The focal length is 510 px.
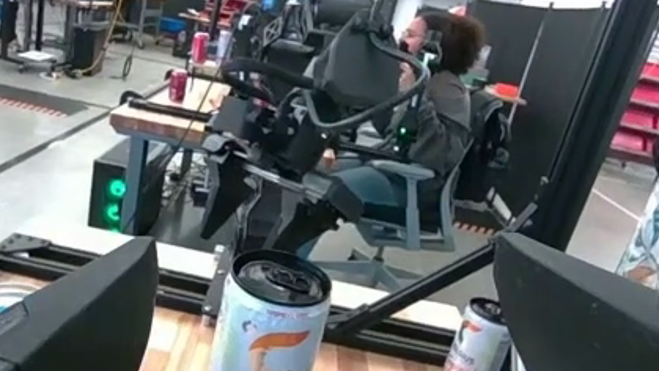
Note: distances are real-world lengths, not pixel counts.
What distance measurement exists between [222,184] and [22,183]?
2.941 m

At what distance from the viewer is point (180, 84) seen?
6.629 feet

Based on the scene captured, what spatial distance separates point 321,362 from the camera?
697 millimetres

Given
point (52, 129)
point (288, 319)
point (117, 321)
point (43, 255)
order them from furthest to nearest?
1. point (52, 129)
2. point (43, 255)
3. point (288, 319)
4. point (117, 321)

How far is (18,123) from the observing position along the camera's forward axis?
12.156ft

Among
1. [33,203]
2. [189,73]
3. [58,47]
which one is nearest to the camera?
[189,73]

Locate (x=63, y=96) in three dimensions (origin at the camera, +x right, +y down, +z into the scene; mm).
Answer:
(-2543, -850, 4607)

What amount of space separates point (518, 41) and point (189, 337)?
13.609 feet

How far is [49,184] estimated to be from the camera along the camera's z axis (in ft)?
9.631

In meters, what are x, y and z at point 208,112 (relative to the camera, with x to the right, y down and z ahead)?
(-0.458, -0.275, 1.879)

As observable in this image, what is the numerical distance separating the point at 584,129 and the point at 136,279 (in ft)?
2.185

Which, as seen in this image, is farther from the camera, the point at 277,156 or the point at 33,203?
the point at 33,203

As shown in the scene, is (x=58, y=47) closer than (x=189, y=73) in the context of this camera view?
No

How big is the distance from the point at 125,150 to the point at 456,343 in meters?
2.054

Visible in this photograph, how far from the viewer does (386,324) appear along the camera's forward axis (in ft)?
2.610

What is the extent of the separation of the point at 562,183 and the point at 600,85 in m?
0.126

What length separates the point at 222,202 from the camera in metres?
0.498

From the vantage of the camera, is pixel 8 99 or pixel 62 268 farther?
pixel 8 99

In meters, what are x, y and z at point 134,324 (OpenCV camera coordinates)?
(-0.035, 0.025, 0.089)

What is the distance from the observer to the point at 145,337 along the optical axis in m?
0.096

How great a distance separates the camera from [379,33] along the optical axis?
0.419 m

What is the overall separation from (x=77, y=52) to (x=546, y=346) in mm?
5985

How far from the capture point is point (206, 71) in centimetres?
213.7
